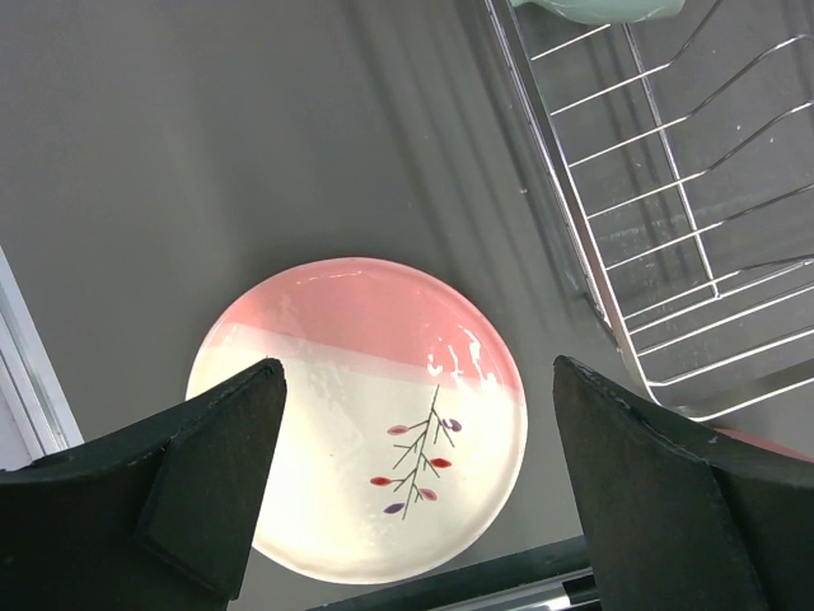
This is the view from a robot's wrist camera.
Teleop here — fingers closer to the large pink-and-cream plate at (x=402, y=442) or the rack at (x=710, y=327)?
The large pink-and-cream plate.
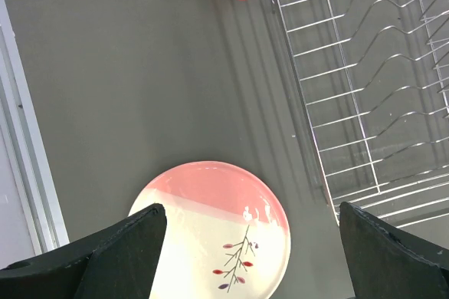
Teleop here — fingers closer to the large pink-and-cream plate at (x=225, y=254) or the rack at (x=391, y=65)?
The large pink-and-cream plate.
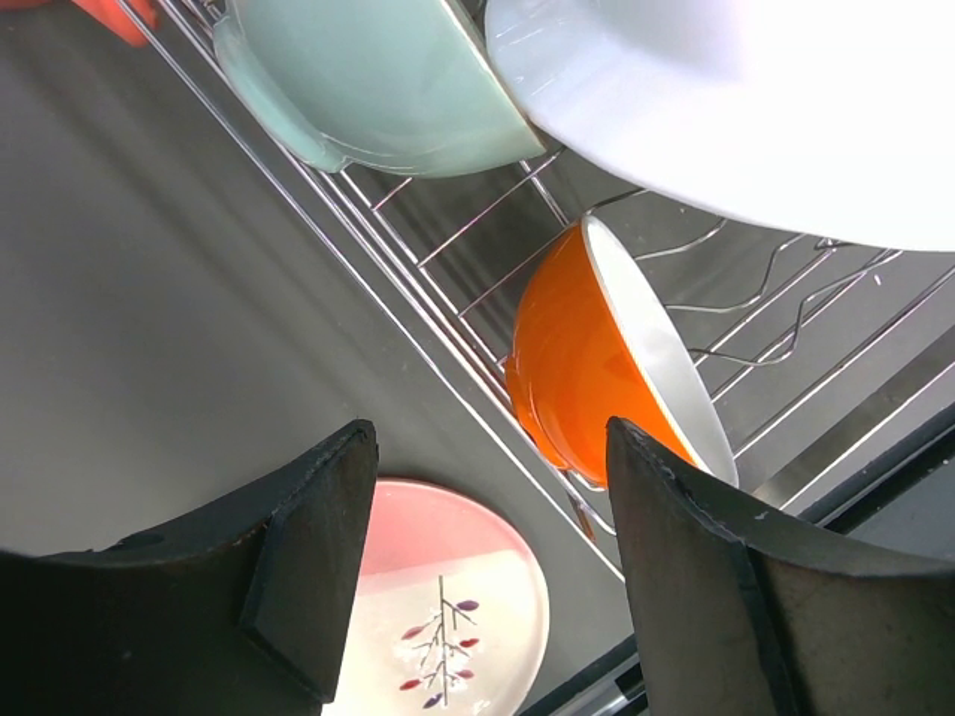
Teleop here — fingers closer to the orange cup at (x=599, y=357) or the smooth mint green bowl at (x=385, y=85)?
The orange cup.
